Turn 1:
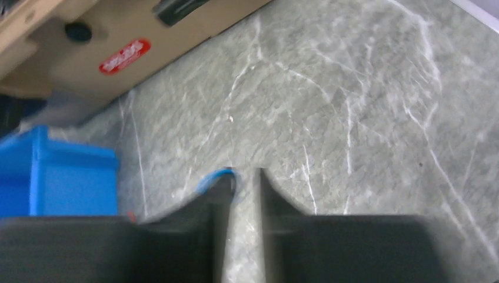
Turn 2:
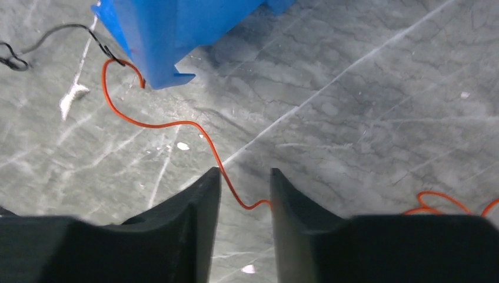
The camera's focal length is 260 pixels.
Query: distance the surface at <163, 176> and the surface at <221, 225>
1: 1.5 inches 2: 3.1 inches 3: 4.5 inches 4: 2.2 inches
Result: 4: 2.2 inches
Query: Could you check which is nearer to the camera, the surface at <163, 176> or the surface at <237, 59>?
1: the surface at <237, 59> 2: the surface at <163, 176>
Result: 1: the surface at <237, 59>
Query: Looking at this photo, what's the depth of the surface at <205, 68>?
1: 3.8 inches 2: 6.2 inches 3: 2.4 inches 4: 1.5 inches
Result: 2: 6.2 inches
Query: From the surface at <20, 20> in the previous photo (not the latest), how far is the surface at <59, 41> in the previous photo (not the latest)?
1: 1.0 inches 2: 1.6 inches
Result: 2: 1.6 inches
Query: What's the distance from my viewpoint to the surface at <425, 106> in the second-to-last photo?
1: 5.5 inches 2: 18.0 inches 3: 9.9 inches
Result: 3: 9.9 inches
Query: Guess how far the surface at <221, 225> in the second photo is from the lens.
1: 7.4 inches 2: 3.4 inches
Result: 1: 7.4 inches
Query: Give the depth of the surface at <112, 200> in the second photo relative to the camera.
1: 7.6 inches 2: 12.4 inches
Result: 1: 7.6 inches
